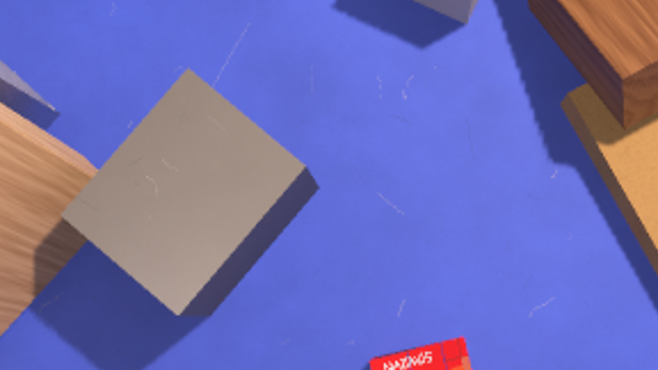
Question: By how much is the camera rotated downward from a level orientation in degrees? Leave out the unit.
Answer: 81

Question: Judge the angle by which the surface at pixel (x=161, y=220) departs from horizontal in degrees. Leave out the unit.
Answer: 0

